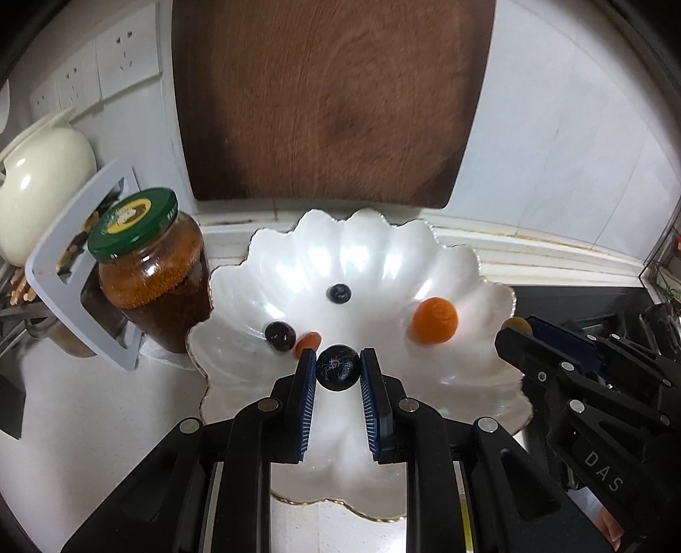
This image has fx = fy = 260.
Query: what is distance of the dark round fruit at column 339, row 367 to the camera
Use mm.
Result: Around 116 mm
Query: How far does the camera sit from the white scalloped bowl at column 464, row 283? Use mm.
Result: Around 259 mm
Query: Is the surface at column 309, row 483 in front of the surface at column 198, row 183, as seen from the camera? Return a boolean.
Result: True
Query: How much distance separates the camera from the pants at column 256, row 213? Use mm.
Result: No pants in this image
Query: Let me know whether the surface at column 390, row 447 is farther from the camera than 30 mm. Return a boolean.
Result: True
